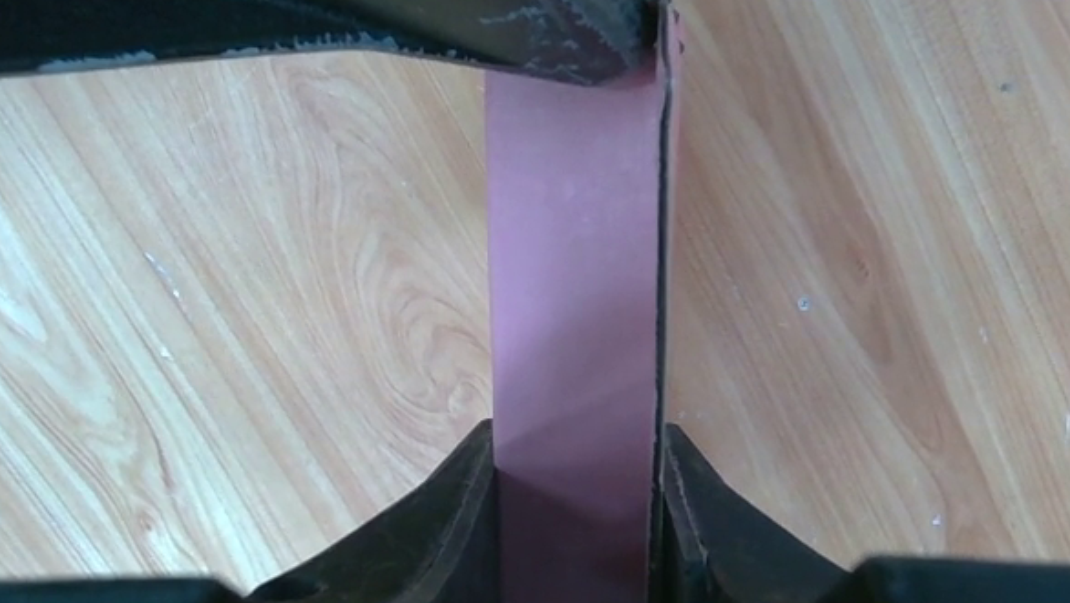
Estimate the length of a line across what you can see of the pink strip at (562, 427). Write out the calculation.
Physical span ~ 2.3 cm
Edges: (495, 427), (658, 427)
Span in the image = 658 - 495 = 163 px
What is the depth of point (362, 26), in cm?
7.3
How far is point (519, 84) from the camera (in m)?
0.098
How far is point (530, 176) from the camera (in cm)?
10.1
